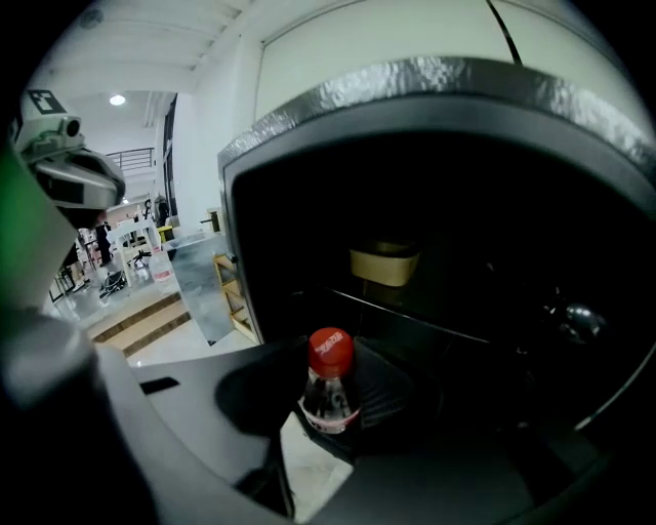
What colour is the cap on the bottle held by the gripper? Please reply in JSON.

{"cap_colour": "red"}

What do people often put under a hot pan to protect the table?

A trivet or heatproof mat

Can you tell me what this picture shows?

A robot's gripper holds a small bottle in front of a dark, open compartment with a shelf inside, with a bright white room in the background.

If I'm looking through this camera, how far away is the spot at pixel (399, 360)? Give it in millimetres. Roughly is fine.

65

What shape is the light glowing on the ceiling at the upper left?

It looks round.

